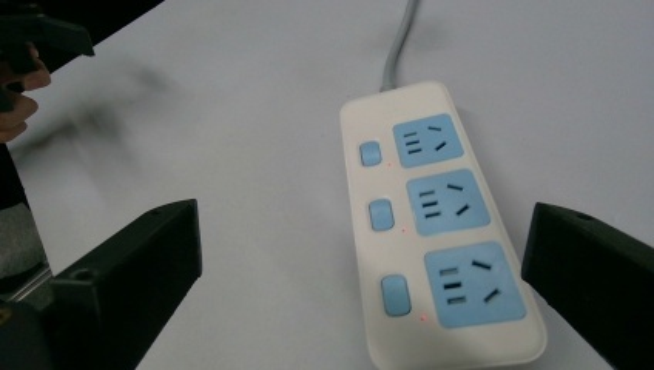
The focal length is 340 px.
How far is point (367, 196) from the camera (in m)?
0.182
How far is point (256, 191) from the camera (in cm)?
24.6
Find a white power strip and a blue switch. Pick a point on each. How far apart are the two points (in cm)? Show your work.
White power strip: pixel (452, 315), depth ≈ 13.9 cm
Blue switch: pixel (394, 281), depth ≈ 15.4 cm
Gap in the image plane ≈ 2.4 cm
Depth gap = 15.4 − 13.9 = 1.5 cm
Total distance = √(gap in the image plane² + depth gap²) = √(2.4² + 1.5²) = 2.8 cm
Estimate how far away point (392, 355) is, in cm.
13.8
